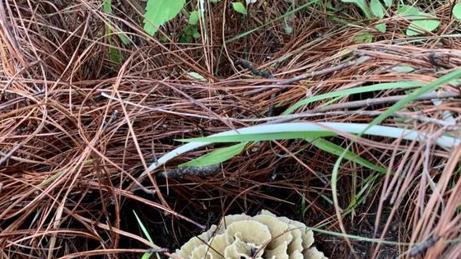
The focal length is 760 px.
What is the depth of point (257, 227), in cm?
53.6
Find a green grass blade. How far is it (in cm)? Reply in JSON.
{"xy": [377, 88], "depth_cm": 46.5}
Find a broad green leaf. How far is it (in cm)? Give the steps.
Position in the image: (346, 154)
Opposite edges: (311, 141), (386, 172)
Size in the image = sqrt((386 - 311)^2 + (172 - 141)^2) = 81 px
Actual size ≈ 5.2 cm
Distance from the camera = focal length * actual size / size in the image = 760 * 5.2 / 81 = 48.8 cm
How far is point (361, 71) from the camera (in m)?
0.511
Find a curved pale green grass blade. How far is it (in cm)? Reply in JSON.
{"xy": [314, 132], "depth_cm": 46.3}
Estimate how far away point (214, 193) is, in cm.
56.6
